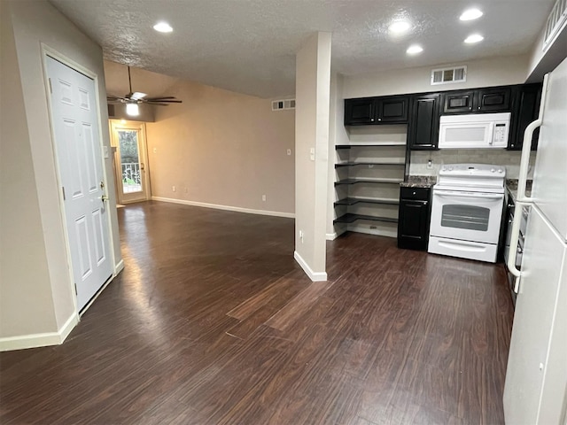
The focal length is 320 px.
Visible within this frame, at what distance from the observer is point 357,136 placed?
5301 mm

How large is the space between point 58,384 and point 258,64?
385 centimetres

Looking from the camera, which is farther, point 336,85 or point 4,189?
point 336,85

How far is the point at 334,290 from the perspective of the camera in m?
3.27

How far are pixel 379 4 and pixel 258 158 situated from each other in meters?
4.73

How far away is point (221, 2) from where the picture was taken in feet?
8.00

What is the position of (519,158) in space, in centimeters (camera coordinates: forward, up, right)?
(426, 73, 314)

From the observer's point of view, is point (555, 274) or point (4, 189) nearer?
point (555, 274)

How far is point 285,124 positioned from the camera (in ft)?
21.5

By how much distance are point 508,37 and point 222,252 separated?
13.6 feet

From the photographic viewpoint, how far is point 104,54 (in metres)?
3.75

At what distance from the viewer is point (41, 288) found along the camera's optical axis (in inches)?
90.5

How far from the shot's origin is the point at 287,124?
654 cm

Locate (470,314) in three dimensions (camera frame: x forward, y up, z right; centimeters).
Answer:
(279, -89, 163)

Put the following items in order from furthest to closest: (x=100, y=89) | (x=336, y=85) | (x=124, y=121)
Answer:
(x=124, y=121)
(x=336, y=85)
(x=100, y=89)

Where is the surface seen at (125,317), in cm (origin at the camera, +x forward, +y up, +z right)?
(275, -90, -136)

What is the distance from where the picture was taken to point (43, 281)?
7.53 feet

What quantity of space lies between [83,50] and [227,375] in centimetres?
313

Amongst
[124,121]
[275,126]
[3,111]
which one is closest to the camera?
[3,111]

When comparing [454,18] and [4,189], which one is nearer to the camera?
[4,189]

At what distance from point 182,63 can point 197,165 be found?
4232mm

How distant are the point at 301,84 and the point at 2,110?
2.66 m

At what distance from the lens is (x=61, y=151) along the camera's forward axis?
2.54 meters
